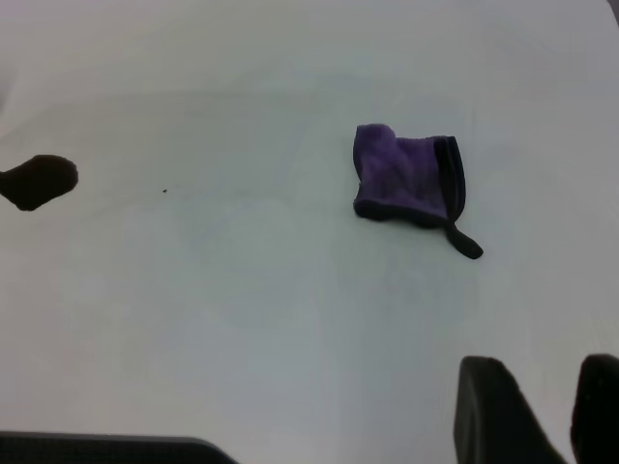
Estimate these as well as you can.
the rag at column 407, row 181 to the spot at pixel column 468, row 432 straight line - 47.3 cm
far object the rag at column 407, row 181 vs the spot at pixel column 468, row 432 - the rag at column 407, row 181
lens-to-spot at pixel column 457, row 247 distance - 54.7 cm
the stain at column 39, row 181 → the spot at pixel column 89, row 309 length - 16.9 cm
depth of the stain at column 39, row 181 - 60.9 cm
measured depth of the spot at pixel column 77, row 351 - 50.5 cm
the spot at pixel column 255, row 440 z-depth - 45.9 cm
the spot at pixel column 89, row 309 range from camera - 52.6 cm
